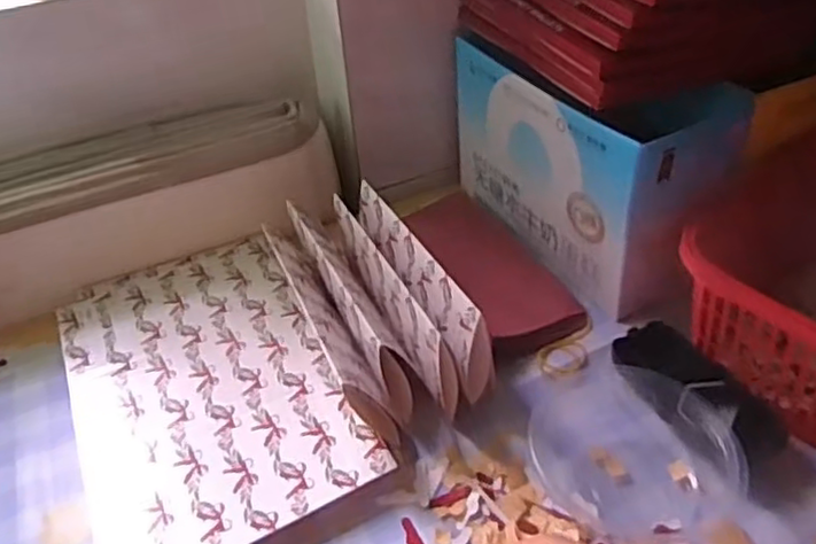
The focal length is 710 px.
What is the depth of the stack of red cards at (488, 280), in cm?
60.6
